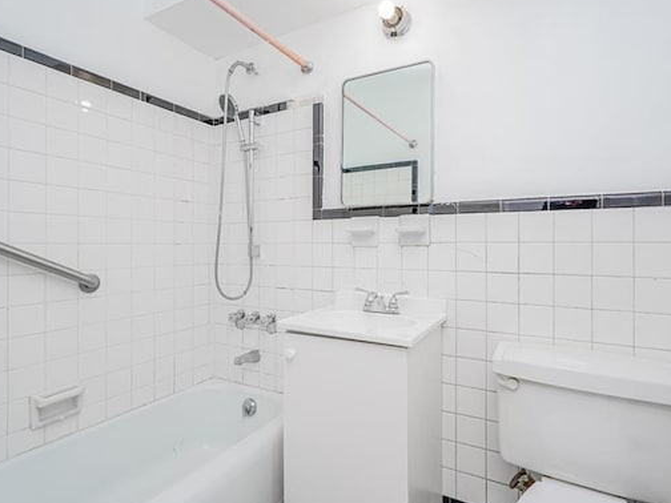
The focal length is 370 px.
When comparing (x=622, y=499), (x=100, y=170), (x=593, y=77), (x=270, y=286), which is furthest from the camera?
(x=270, y=286)

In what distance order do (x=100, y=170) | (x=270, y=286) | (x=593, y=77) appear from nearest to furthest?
(x=593, y=77) < (x=100, y=170) < (x=270, y=286)

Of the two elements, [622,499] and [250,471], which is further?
[250,471]

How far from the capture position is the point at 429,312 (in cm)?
146

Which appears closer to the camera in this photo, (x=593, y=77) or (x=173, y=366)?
(x=593, y=77)

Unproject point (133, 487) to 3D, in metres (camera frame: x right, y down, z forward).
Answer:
(-0.83, 0.98, 1.57)

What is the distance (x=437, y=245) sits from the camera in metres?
1.46

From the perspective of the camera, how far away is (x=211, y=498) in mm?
1165

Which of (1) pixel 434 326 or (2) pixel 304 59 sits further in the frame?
(2) pixel 304 59

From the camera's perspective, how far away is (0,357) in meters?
1.29

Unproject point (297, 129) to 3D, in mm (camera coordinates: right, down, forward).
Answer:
(-183, -599, 1791)

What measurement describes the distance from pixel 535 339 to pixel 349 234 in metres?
0.83

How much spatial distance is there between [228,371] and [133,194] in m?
1.03

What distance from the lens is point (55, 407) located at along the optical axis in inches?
56.5

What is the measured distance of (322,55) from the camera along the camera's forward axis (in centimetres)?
173

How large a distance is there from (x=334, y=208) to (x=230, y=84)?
97cm

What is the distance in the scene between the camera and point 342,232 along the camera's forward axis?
1.67 meters

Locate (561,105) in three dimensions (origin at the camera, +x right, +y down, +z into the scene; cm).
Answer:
(79, -51, 125)

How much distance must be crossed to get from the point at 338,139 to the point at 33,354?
4.82 feet

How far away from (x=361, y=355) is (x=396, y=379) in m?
0.13

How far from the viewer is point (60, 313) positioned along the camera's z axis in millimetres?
1454

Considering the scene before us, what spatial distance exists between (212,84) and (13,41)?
3.00ft

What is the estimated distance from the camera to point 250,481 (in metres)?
1.33
